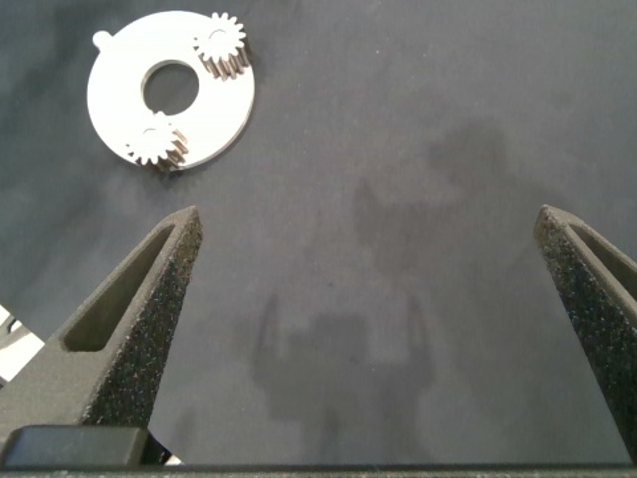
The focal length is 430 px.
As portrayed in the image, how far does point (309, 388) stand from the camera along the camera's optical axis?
1.057 feet

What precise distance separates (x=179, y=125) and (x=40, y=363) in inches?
11.90

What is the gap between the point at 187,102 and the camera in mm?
359

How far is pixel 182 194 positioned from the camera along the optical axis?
349mm

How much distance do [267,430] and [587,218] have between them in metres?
0.29

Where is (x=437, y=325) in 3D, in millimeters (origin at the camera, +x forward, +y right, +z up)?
(324, 90, -66)

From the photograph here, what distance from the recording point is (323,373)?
0.32 metres

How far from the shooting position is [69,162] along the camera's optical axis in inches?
14.14

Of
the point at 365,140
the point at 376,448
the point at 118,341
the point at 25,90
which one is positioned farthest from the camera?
the point at 25,90

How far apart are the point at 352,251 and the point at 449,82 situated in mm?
161

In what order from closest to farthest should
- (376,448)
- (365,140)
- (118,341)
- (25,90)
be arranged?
(118,341) → (376,448) → (365,140) → (25,90)

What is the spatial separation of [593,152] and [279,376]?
11.92 inches

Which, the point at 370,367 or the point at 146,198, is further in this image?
the point at 146,198

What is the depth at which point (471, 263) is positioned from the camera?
329 mm

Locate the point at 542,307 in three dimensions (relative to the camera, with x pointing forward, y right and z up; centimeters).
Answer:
(32.1, 16.9, -5.2)

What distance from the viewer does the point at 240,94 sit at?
0.35m

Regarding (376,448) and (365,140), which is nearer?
(376,448)

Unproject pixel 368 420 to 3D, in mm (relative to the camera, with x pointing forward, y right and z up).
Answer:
(316, 37, -134)

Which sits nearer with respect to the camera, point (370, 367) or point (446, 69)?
point (370, 367)

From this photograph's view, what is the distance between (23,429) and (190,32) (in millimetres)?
361

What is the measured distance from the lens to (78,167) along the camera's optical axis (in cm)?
35.8

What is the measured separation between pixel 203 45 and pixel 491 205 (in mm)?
258

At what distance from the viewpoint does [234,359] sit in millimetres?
328
